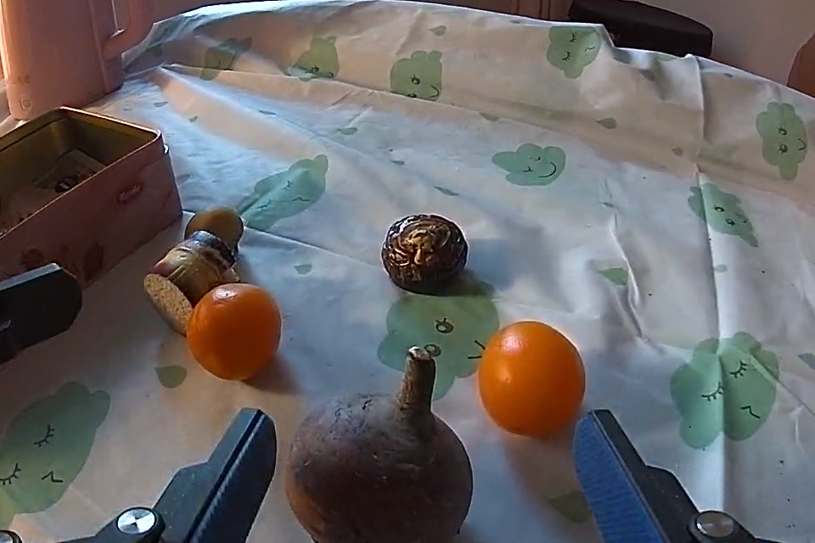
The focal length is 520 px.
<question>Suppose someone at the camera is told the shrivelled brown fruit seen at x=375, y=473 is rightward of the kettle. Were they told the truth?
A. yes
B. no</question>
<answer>A</answer>
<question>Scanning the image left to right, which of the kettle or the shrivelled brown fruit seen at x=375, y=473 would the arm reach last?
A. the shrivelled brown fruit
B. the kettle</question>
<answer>A</answer>
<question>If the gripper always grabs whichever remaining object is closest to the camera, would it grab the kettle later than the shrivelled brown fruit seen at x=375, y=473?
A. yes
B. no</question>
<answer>A</answer>
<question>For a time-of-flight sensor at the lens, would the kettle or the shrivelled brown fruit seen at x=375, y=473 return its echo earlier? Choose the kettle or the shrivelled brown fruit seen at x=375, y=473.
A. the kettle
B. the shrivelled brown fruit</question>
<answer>B</answer>
